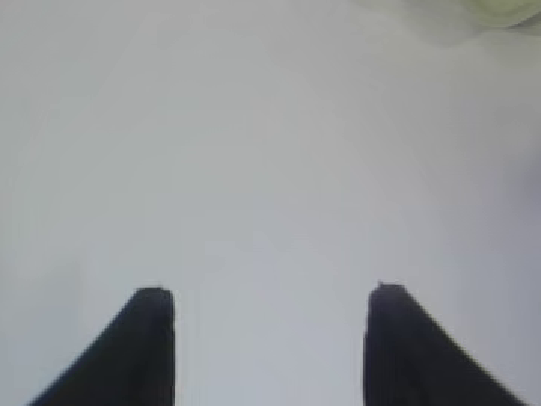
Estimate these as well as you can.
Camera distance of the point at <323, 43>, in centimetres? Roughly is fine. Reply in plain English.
The point at <323, 43> has a depth from the camera of 53 centimetres.

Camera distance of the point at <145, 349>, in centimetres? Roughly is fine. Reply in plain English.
The point at <145, 349> has a depth from the camera of 10 centimetres.

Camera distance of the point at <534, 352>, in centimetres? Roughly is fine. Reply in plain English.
The point at <534, 352> has a depth from the camera of 43 centimetres.

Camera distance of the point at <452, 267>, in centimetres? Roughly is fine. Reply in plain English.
The point at <452, 267> has a depth from the camera of 45 centimetres.

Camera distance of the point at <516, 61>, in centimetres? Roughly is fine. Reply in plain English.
The point at <516, 61> has a depth from the camera of 49 centimetres.

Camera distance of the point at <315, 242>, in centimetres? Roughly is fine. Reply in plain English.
The point at <315, 242> has a depth from the camera of 48 centimetres.

